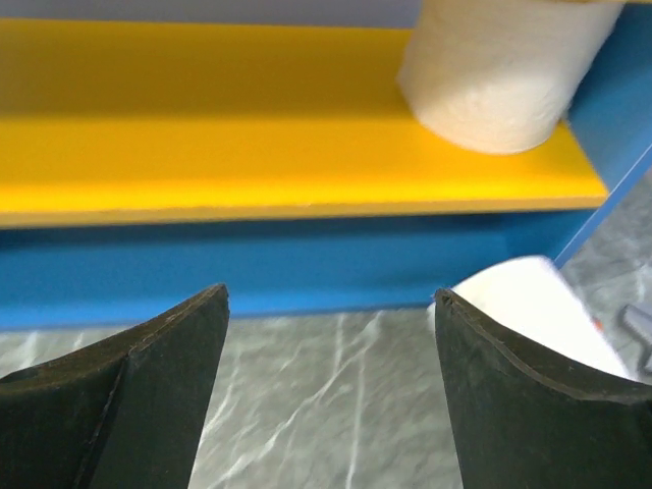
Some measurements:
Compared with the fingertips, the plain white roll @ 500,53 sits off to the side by 9.6 cm to the right.
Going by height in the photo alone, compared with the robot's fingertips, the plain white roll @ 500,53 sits higher.
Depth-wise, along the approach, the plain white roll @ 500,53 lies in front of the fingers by 16.8 cm.
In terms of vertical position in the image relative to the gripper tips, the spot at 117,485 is further down.
